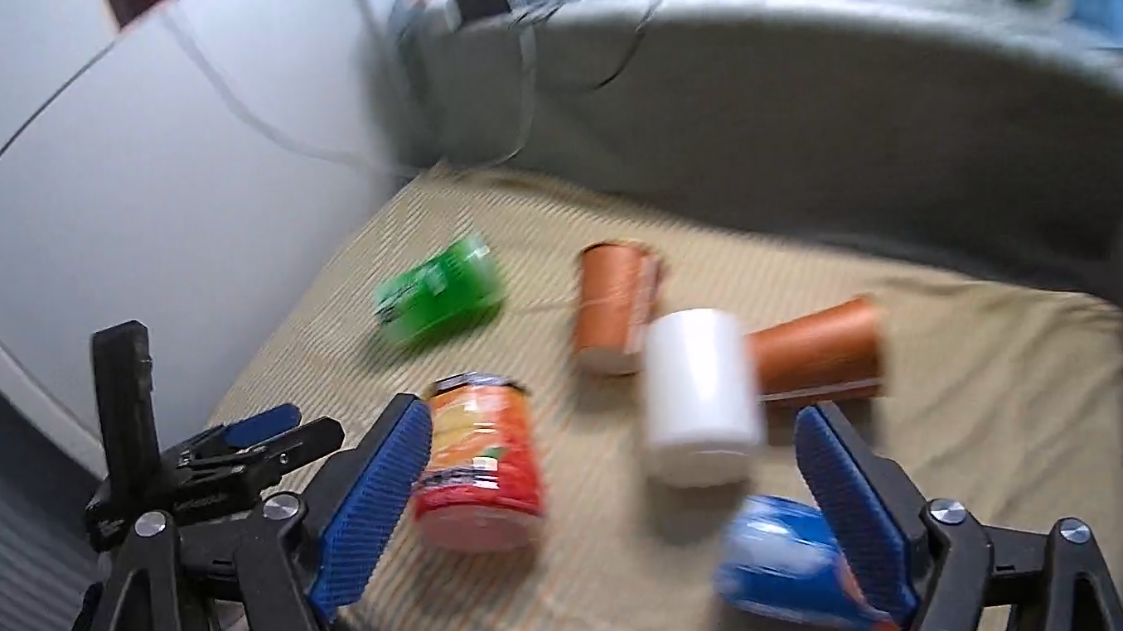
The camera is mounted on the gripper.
1. Jaw opening for the white plastic cup located at (700, 394)? Reply in plain English.
To fit around the white plastic cup located at (700, 394), the fingers should spread 6.7 cm.
2. Say the depth of the white plastic cup located at (700, 394). Reply in plain English.
The camera is separated from the white plastic cup located at (700, 394) by 27.6 cm.
